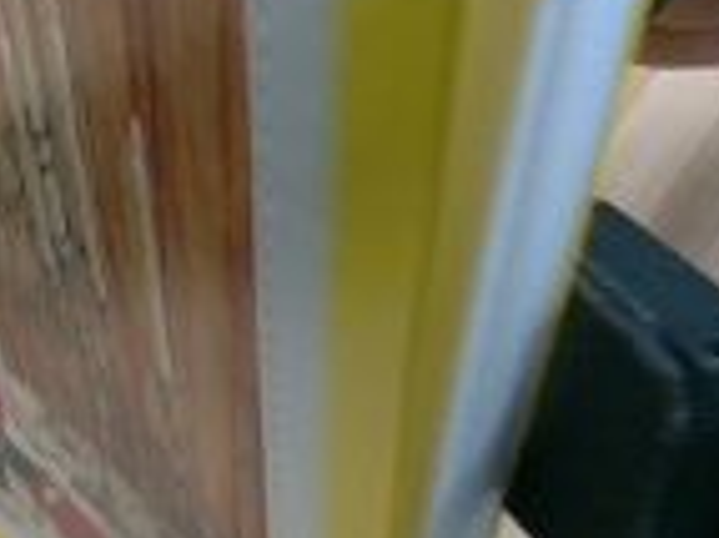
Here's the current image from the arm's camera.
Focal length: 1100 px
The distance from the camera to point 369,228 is 6.5 cm.
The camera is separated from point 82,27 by 8.2 cm.
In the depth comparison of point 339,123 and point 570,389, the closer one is point 339,123.
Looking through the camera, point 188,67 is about 7.8 cm away.
